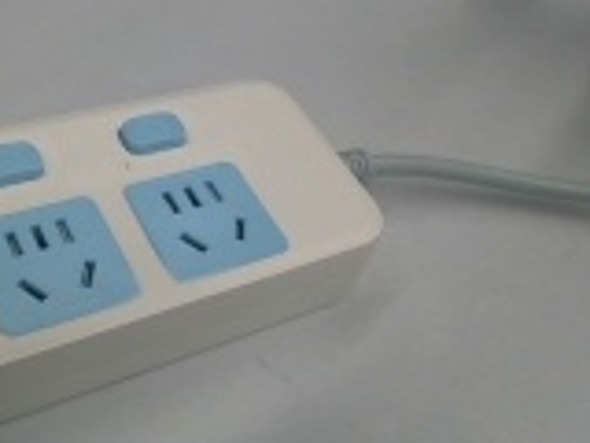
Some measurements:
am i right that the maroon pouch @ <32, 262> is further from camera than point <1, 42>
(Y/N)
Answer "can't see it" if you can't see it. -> can't see it
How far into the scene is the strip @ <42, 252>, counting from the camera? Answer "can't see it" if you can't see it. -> roughly 18.8 centimeters
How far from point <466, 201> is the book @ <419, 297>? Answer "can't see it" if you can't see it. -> can't see it
